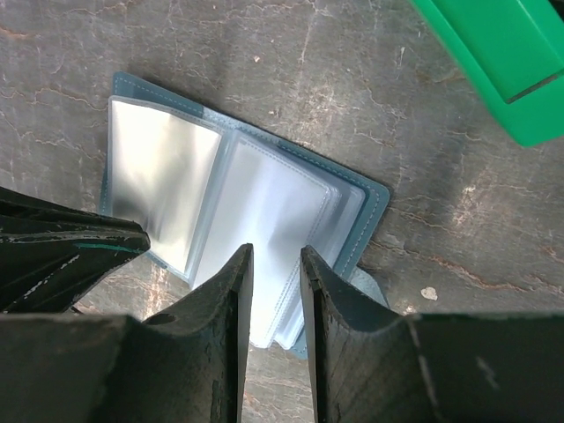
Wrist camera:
In this picture, how far from the camera is the point at x=248, y=240?
Around 0.17 m
In this picture, how far from the camera is the point at x=207, y=245?
Around 0.19 m
In this picture, how far from the camera is the point at x=152, y=226?
Around 0.20 m
